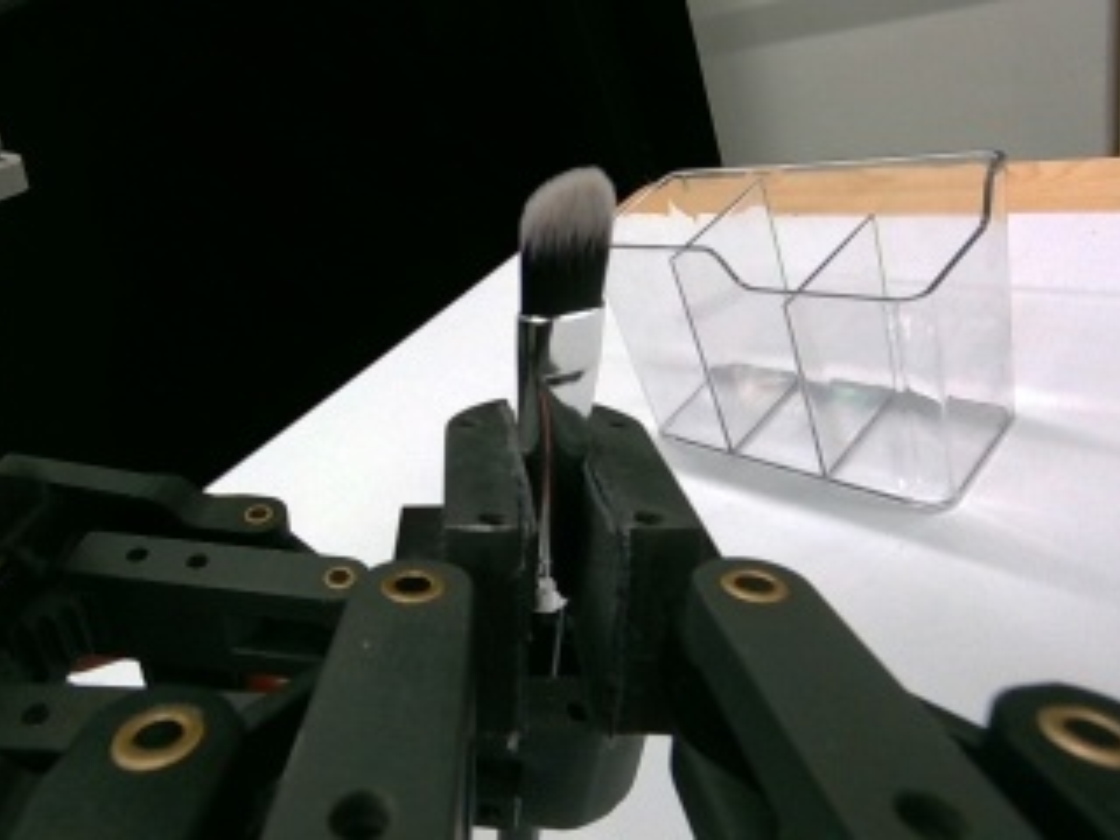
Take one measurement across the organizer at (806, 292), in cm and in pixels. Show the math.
Physical span ≈ 11.6 cm
Edge pixels: (802, 167), (817, 478)
Span in pixels = √((817 - 802)² + (478 - 167)²) = 311 px
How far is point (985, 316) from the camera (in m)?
0.239
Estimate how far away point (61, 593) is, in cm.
11.6
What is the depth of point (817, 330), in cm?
24.3
